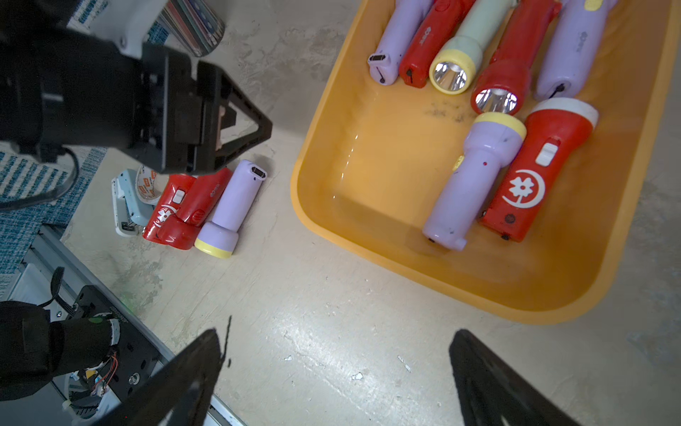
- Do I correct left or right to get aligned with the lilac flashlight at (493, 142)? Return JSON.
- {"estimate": "right"}
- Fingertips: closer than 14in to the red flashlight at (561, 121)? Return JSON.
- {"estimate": true}
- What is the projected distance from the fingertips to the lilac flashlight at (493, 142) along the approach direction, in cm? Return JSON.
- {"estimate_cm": 16.0}
